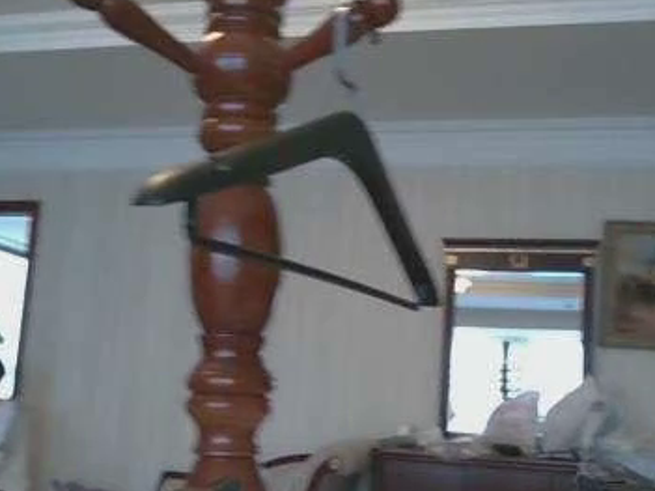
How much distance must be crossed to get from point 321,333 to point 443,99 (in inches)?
50.68

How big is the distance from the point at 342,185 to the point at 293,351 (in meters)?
0.897

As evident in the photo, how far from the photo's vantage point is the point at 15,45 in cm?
335.2

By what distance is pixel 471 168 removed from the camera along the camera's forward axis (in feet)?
12.244

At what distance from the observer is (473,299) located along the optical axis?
3.549m

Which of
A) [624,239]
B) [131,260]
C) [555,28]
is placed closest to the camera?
[555,28]

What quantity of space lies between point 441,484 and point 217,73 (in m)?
2.652

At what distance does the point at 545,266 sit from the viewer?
11.438 feet

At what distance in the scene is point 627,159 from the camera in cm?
353.9

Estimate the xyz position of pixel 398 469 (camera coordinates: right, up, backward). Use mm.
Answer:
(301, -949, -3031)

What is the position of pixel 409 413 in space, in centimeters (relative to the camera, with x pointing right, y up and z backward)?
(40.5, -82.7, -354.5)

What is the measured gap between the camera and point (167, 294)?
13.212 feet

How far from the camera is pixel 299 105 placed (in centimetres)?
365.7

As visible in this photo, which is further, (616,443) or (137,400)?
(137,400)

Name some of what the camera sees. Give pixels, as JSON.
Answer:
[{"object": "clothes hanger", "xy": [303, 208]}, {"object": "wooden post", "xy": [239, 238]}]

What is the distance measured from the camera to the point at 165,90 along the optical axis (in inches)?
144.42

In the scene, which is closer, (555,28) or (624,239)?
(555,28)

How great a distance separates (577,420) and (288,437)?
146.3cm
